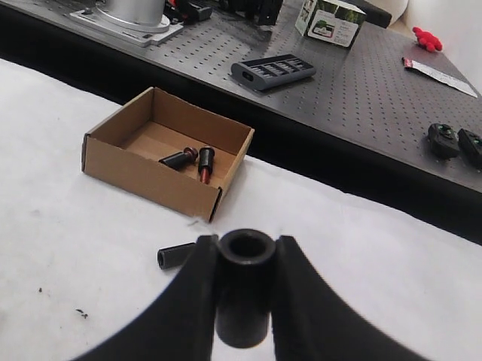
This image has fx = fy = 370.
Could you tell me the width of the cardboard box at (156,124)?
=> 153 mm.
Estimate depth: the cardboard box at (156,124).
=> 519 mm.
